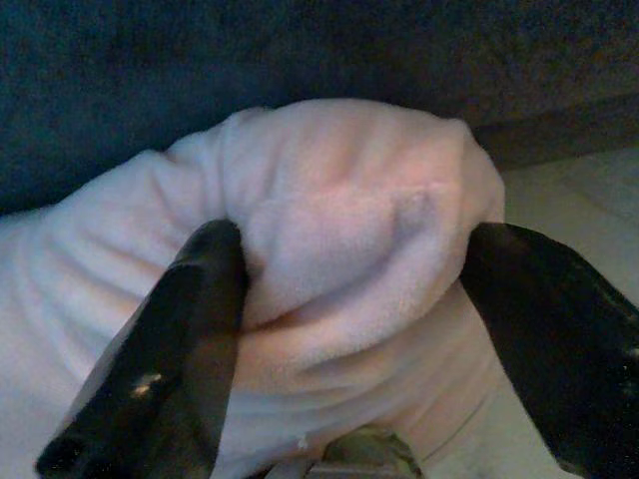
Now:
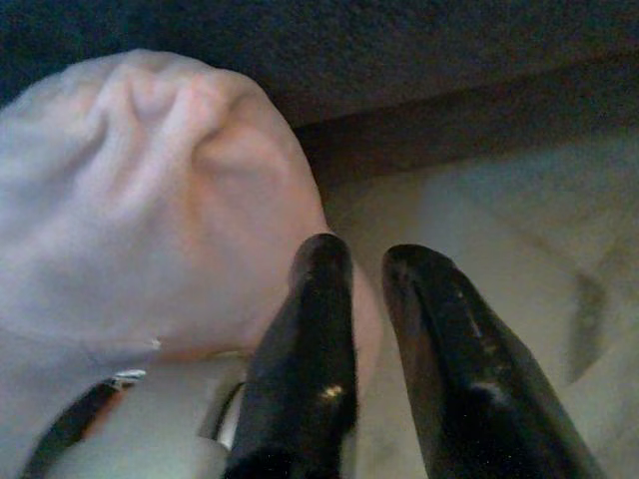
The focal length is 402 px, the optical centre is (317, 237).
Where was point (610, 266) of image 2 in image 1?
out of view
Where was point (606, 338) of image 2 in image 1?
out of view
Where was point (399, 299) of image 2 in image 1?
on the gripper
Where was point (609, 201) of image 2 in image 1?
out of view
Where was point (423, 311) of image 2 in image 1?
on the gripper
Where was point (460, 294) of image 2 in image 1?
on the gripper
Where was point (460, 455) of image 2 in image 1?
on the gripper
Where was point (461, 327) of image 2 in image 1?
on the gripper
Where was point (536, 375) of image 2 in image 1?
on the gripper
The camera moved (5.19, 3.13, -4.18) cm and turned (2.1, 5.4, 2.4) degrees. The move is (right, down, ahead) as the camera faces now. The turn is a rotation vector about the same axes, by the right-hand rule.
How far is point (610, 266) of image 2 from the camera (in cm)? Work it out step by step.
In image 1: out of view, so can't triangulate
Depth by eye ≈ 39.1 cm
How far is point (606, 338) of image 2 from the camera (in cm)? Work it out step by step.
In image 1: out of view, so can't triangulate
Depth by eye ≈ 37.2 cm
